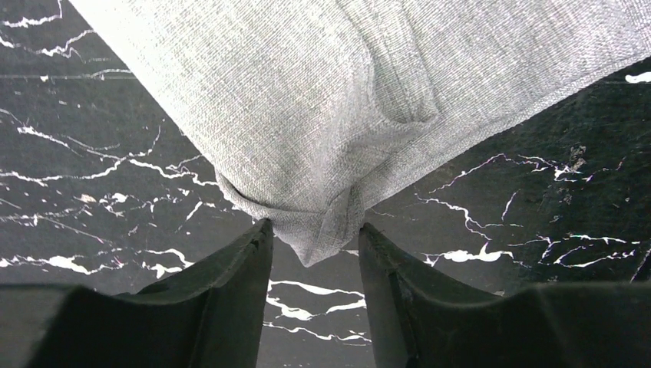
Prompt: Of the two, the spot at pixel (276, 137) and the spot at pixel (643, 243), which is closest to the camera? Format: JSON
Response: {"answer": "spot at pixel (276, 137)"}

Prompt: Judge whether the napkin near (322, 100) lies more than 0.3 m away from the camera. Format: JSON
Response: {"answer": false}

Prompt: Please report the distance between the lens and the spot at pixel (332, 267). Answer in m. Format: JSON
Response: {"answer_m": 0.197}

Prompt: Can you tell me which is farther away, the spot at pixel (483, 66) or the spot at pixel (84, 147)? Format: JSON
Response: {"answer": "spot at pixel (84, 147)"}

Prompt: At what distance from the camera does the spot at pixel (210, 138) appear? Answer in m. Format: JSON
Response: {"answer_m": 0.137}

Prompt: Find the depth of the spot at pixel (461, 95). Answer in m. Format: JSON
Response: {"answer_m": 0.125}

